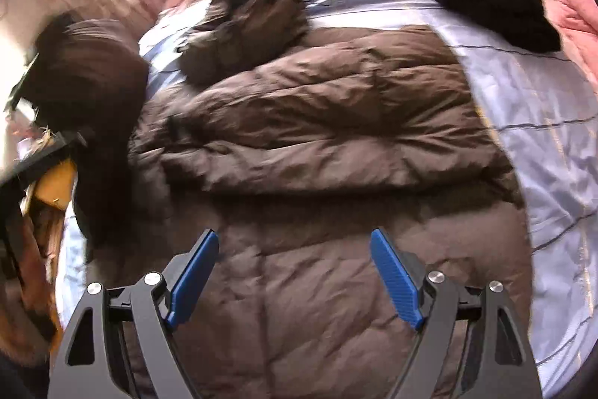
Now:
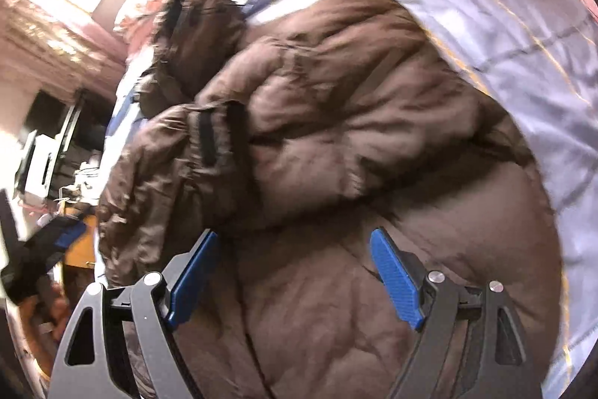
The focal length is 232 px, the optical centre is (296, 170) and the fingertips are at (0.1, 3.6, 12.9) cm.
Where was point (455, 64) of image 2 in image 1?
[483, 121]
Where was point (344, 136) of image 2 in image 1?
[395, 145]
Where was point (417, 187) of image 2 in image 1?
[438, 200]
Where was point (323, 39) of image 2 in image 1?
[399, 67]
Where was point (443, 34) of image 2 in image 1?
[479, 94]
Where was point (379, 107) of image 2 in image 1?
[426, 133]
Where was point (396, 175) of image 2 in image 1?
[427, 185]
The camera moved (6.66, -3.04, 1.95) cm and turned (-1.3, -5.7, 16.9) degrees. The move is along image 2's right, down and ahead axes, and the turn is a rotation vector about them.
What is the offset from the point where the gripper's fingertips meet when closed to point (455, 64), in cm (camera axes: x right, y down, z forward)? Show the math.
Match in image 1: (483, 121)
Lens distortion: too large to triangulate
Depth by eye: about 17.1 cm
Right of the camera: about 15.7 cm
Down from the camera: about -10.4 cm
From the fingertips = (right, down, depth) - fingertips = (15.7, -10.4, 17.1) - (0.1, 3.6, 12.9) = (15.6, -14.0, 4.2) cm
Between the fingers? no
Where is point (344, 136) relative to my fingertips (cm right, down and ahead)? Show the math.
Match in image 1: (395, 145)
Lens distortion: too large to triangulate
Depth by eye: about 17.5 cm
Right of the camera: about 3.8 cm
Down from the camera: about -2.6 cm
From the fingertips = (right, down, depth) - fingertips = (3.8, -2.6, 17.5) - (0.1, 3.6, 12.9) = (3.7, -6.2, 4.6) cm
Between the fingers? no
